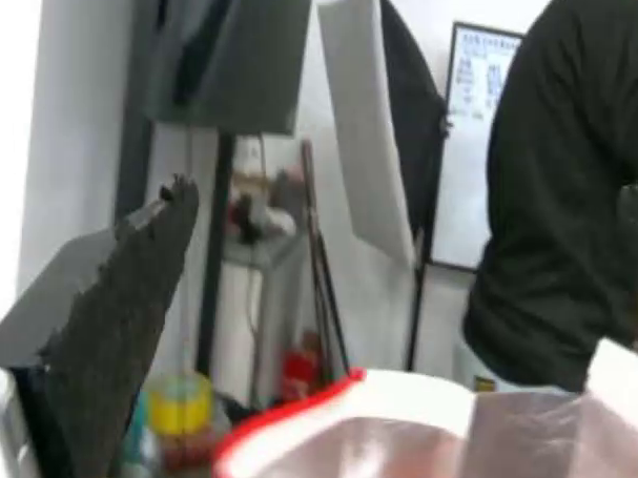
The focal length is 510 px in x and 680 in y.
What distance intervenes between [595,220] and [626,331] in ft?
0.587

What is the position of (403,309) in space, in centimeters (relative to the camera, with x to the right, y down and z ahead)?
(46.6, 28.6, 278.8)

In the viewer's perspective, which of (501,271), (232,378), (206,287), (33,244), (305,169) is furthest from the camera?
(305,169)

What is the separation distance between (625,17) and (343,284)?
210.4 centimetres

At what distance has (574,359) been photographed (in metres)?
0.899

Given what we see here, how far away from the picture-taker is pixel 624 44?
30.90 inches

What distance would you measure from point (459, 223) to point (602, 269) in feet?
5.595

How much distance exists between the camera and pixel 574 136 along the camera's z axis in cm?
85.3

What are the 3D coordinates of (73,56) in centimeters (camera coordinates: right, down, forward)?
(-36.2, -20.5, 77.9)

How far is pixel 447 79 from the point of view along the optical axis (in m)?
2.454

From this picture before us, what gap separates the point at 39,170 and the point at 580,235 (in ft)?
2.869

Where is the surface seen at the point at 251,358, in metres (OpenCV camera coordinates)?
(-0.265, 0.359, 2.121)

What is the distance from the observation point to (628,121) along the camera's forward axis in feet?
2.526

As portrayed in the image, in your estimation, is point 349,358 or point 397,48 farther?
point 349,358

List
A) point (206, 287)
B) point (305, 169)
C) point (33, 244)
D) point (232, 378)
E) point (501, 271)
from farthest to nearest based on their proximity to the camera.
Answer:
point (305, 169)
point (232, 378)
point (206, 287)
point (501, 271)
point (33, 244)

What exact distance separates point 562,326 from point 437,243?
1.707 metres

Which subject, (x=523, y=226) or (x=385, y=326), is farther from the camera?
(x=385, y=326)

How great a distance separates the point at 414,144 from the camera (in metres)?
1.655

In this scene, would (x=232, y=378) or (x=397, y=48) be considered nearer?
(x=397, y=48)

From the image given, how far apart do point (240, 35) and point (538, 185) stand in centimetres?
59.1

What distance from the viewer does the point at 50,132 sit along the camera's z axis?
2.520 ft

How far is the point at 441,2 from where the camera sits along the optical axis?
8.334 feet

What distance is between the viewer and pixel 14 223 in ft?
2.415
